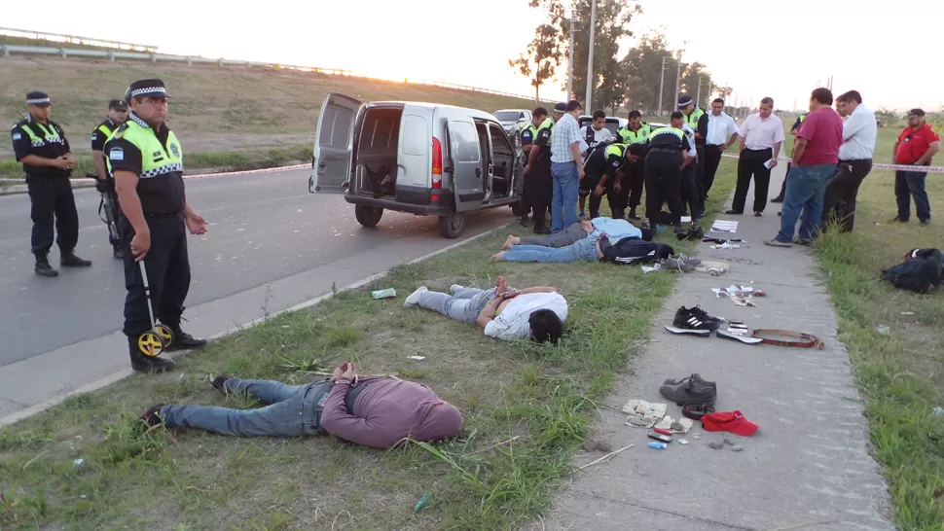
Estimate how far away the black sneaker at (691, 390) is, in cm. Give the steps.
Edges: (659, 393), (716, 390)
True size parallel to the image plane ~ 35.6 cm
Size in pixels = sqrt((716 - 659)**2 + (393 - 390)**2) = 57 px
Focal length ~ 630 px
Distance from the camera = focal length * true size / size in pixels = 630 * 35.6 / 57 = 393.5 cm
